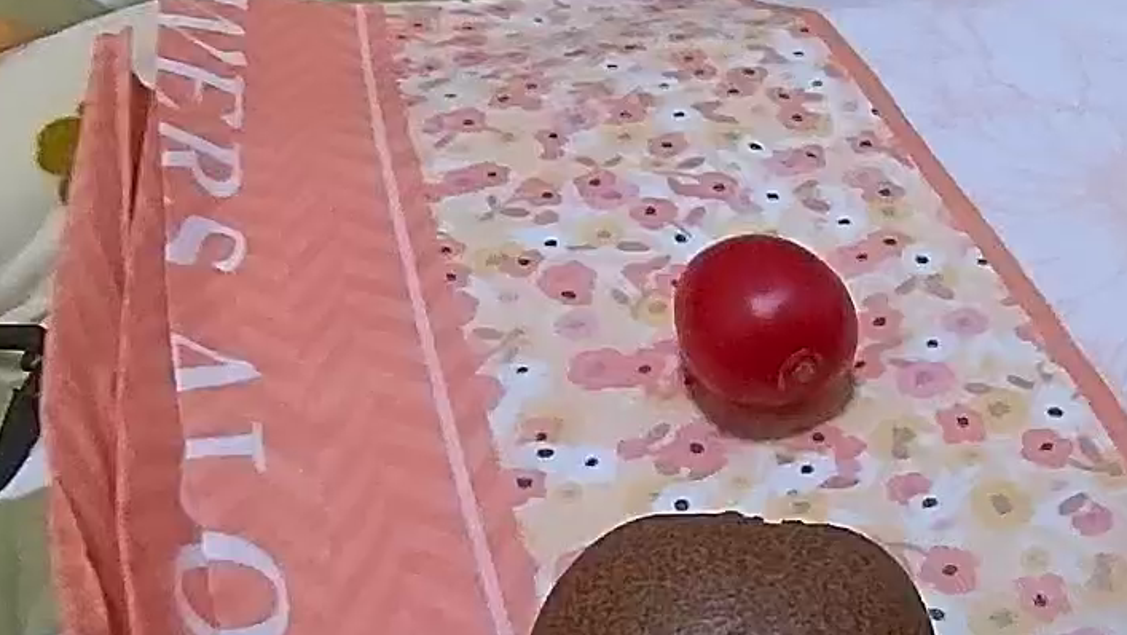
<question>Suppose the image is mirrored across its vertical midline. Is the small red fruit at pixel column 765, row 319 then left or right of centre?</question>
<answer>left</answer>
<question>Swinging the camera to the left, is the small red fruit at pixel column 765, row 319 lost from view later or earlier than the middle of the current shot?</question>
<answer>earlier</answer>
